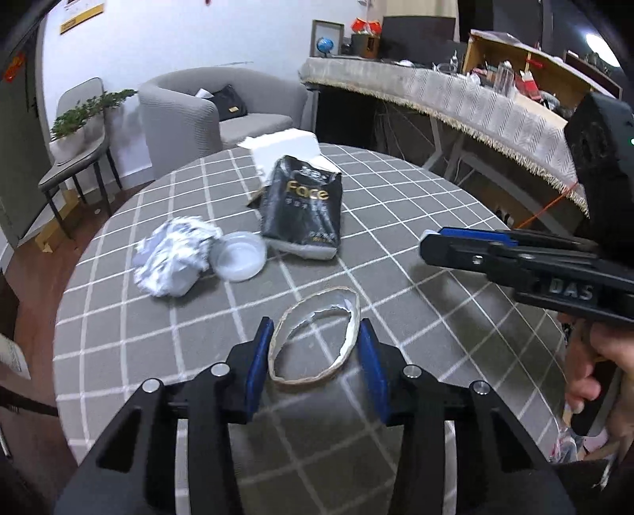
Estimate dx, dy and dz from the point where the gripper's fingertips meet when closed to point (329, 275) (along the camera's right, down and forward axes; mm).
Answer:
(10, -26, 39)

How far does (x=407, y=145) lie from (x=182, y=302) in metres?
1.558

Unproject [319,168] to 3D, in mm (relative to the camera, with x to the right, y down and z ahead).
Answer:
(3, -76, 186)

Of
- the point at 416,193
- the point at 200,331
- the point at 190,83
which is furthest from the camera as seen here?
the point at 190,83

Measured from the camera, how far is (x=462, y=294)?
0.542 ft

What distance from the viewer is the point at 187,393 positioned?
63 mm

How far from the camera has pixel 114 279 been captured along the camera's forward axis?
146mm

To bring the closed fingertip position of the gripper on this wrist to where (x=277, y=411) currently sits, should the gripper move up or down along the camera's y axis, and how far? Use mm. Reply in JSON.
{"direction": "down", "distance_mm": 40}

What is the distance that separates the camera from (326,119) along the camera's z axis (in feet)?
4.422

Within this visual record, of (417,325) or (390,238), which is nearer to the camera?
(417,325)

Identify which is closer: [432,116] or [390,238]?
[390,238]

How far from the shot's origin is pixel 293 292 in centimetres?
15.8

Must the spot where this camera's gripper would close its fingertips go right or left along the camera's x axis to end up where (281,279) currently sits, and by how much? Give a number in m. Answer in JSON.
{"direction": "left", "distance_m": 0.023}

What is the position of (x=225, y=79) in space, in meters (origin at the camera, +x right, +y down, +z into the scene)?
(-0.502, -1.021, 1.003)

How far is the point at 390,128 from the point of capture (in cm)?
139.5

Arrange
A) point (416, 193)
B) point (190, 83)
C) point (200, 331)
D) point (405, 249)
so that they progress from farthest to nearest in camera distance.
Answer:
point (190, 83) → point (416, 193) → point (405, 249) → point (200, 331)

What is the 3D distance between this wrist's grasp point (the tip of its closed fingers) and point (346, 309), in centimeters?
2.6

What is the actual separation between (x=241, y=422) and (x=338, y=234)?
13.3cm

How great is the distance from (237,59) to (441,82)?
1171 mm

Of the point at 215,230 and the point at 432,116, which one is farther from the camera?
the point at 432,116

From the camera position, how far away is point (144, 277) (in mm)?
124

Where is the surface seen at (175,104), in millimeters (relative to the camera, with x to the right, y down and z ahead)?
(-464, -525, 583)

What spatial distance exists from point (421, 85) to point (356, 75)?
0.413m

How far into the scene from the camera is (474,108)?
21.51 inches

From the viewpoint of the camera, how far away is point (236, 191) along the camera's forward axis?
0.237m

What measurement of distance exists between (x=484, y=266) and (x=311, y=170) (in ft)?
0.459

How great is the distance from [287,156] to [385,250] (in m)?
0.108
